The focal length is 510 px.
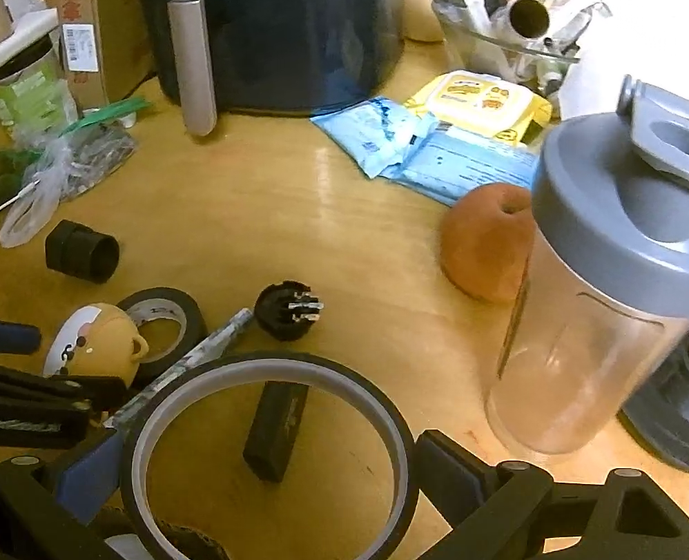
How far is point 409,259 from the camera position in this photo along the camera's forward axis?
381 millimetres

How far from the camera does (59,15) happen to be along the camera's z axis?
1.474 feet

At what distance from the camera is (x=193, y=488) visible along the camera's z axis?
10.54 inches

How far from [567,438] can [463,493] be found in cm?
16.7

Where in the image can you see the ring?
(270,371)

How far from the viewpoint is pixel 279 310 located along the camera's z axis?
328 millimetres

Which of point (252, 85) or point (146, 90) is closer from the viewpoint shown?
point (252, 85)

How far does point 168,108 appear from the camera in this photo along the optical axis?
21.74 inches

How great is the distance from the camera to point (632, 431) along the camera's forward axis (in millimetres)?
281

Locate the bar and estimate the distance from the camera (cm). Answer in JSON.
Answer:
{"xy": [277, 426], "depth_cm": 26.2}

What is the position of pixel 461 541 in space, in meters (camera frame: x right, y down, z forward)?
(0.018, 0.038, 0.068)

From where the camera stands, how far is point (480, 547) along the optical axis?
0.066 m

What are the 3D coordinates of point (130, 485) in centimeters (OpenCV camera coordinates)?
(-5.2, 5.1, 11.4)

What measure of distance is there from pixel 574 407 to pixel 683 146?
132mm

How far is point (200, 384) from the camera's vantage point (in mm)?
143

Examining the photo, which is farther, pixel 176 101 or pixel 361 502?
pixel 176 101

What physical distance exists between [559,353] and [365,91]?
0.381 m

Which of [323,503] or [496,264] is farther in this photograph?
[496,264]

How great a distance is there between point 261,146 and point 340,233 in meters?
0.149
